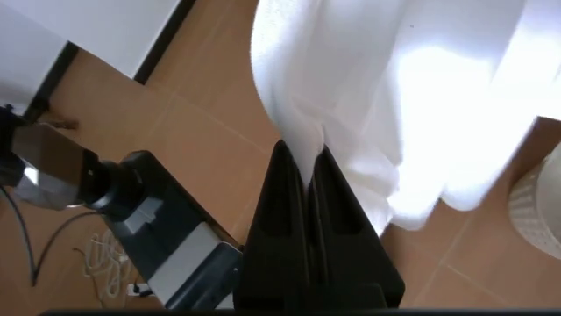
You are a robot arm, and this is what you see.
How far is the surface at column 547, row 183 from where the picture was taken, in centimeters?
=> 104.3
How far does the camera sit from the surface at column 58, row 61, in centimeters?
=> 213.4
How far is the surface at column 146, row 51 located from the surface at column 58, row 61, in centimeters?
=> 96.9
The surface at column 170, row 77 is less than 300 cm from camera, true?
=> Yes
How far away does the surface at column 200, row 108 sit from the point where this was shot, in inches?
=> 65.8
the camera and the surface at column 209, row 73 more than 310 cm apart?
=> No
